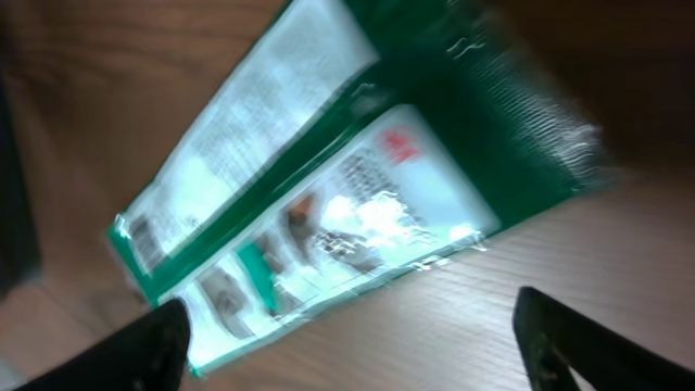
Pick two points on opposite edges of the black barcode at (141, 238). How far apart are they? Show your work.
Actual span ≈ 4.0 cm
Opposite edges: (133, 220), (155, 266)
Apparent span = √((155 - 133)² + (266 - 220)²) = 51 px
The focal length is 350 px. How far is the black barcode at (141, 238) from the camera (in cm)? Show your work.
Distance = focal length × actual span / apparent span = 350 × 4.0 / 51 = 27.5 cm
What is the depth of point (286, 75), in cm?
17.3
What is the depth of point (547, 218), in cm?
13.2
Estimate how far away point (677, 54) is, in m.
0.10
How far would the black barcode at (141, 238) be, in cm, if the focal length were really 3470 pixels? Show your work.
Distance = focal length × actual span / apparent span = 3470 × 4.0 / 51 = 272.2 cm
